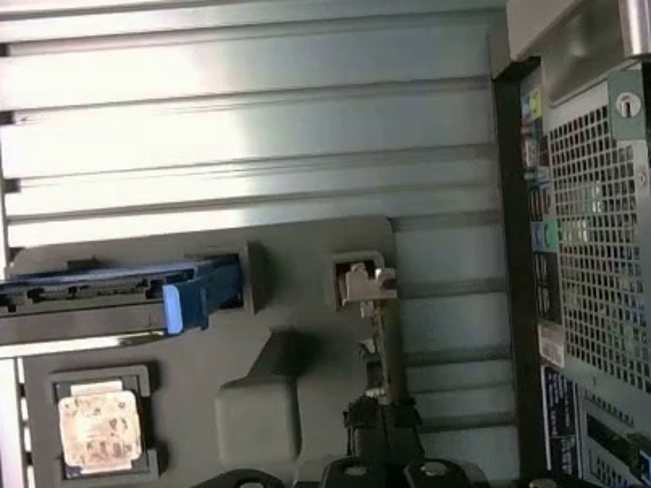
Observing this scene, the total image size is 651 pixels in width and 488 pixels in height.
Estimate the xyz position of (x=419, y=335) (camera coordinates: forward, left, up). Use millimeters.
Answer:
(375, -55, -54)

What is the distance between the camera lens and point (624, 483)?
266 millimetres

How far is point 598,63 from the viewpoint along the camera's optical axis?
0.247 meters

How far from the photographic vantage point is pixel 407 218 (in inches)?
14.71

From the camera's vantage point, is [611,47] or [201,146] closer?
[611,47]

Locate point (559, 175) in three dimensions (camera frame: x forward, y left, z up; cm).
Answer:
(30.3, -11.4, 3.3)

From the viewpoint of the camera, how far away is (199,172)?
377 millimetres

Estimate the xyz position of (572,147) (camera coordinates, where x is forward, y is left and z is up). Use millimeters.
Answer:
(282, -112, 43)

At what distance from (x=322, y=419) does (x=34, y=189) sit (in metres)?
0.217

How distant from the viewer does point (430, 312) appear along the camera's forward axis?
0.374 metres

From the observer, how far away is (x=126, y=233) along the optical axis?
378 millimetres

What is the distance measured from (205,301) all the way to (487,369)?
0.660ft

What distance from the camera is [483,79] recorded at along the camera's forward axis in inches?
14.51

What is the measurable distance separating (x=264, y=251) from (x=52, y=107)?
15.3 centimetres

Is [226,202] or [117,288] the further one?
[226,202]

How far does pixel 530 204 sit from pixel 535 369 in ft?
0.303

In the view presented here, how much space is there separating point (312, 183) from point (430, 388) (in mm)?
140

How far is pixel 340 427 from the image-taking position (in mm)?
371

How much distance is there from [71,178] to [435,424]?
0.852 feet

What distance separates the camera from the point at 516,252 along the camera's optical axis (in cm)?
35.2
